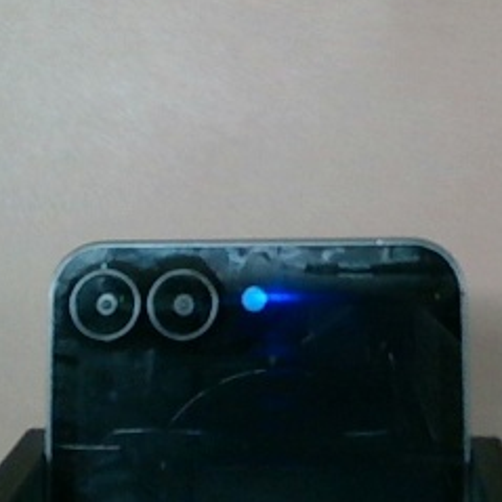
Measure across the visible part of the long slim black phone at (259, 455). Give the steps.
Actual size ~ 7.2 cm
Endpoints: (49, 455), (467, 455)
Size in the image = 467 - 49 = 418 px
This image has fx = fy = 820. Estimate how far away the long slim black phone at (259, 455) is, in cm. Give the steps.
Distance = focal length * actual size / size in the image = 820 * 7.2 / 418 = 14.1 cm
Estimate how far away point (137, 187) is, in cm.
30.5
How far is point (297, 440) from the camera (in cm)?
13.8
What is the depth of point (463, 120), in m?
0.311
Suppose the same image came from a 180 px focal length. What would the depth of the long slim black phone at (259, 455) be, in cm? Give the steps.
Distance = focal length * actual size / size in the image = 180 * 7.2 / 418 = 3.1 cm
